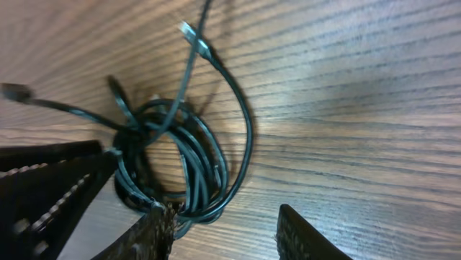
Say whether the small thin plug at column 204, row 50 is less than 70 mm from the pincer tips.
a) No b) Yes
a
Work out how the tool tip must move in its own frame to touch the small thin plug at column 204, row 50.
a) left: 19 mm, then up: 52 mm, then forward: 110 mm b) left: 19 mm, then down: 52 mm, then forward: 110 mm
a
